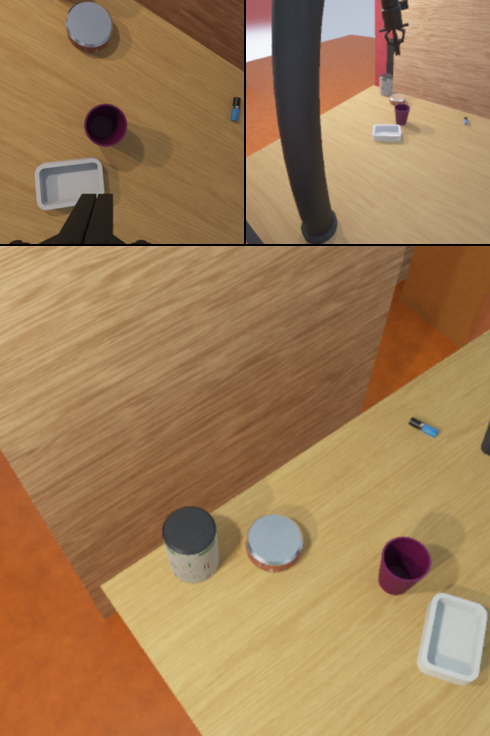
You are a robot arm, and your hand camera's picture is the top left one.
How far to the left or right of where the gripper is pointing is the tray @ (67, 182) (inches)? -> It's 3.7 inches to the left.
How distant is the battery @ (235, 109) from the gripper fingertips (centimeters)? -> Looks like 44.2 centimeters.
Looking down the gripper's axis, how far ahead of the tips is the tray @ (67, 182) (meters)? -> Roughly 0.287 meters ahead of the tips.
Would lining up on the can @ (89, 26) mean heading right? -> No
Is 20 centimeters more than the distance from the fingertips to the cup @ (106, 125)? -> No
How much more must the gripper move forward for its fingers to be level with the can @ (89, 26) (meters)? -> 0.318 meters along the approach axis.
